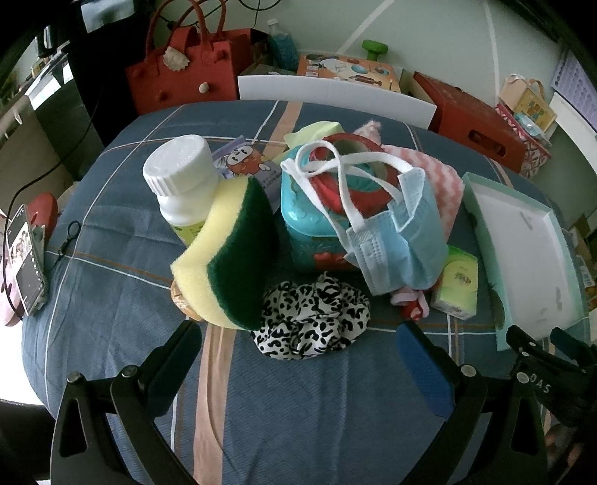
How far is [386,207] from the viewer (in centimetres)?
11.9

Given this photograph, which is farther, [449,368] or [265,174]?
[265,174]

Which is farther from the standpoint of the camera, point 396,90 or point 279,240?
point 396,90

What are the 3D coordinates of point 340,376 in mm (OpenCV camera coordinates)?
(34, 94, 160)

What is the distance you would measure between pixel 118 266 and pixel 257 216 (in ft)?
0.579

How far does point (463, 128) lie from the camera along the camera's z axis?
1.251ft

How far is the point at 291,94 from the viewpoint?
0.372 m

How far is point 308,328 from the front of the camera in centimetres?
15.3

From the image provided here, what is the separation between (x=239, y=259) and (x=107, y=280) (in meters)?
0.181

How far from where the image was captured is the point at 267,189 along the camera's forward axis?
22.4 centimetres

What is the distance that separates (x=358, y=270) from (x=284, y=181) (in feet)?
0.336

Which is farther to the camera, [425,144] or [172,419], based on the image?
[425,144]

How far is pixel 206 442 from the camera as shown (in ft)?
0.423

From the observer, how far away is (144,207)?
0.226 metres

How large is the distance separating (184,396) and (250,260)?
0.129m

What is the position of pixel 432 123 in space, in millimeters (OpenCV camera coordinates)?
(334, -329, 422)

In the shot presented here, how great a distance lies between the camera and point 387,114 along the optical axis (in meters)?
0.371

